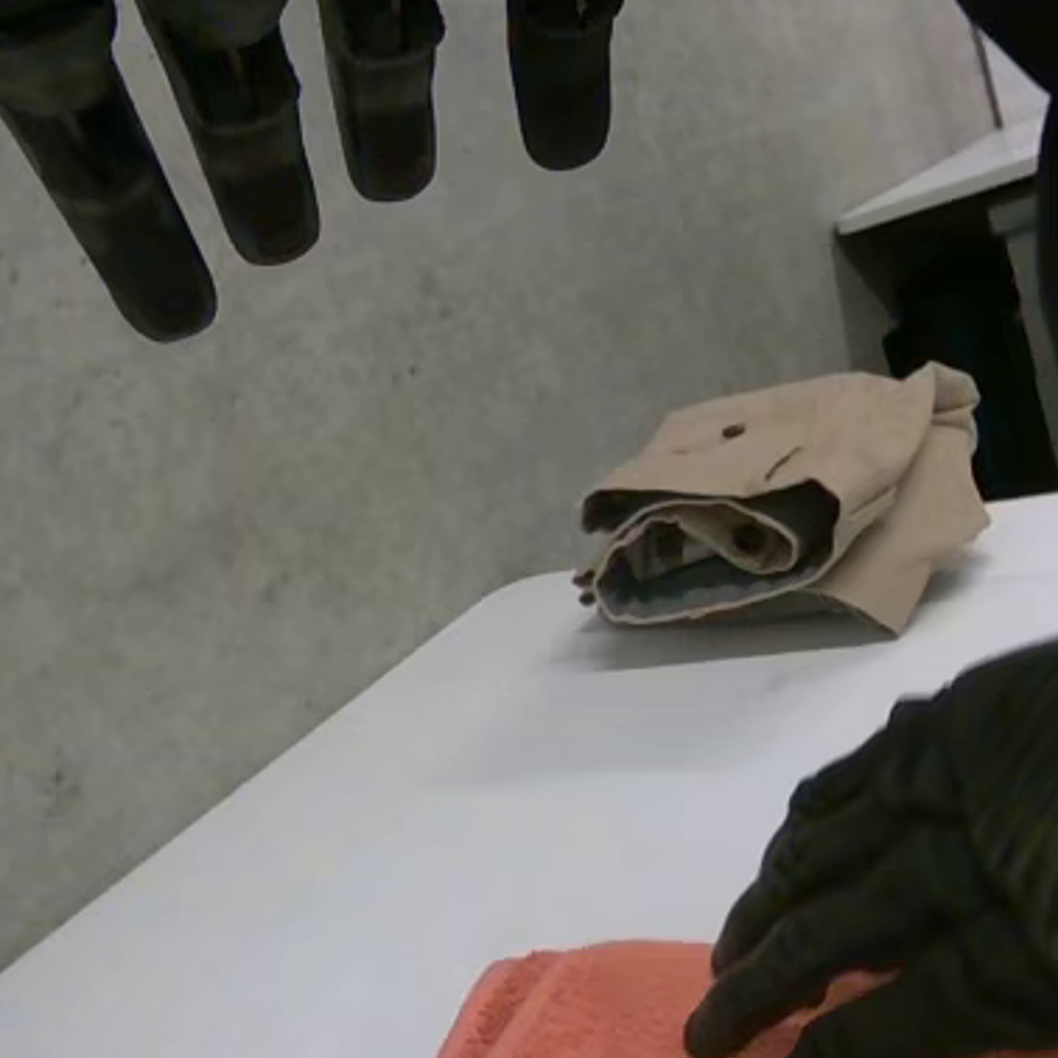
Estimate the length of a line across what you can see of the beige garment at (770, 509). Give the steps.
Physical span ~ 23.4 cm
Edge pixels: (584, 526), (974, 492)
Span in pixels = sqrt((974 - 584)**2 + (526 - 492)**2) = 391 px
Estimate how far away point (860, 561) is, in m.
0.604
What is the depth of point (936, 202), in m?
1.642
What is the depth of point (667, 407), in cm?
128.1
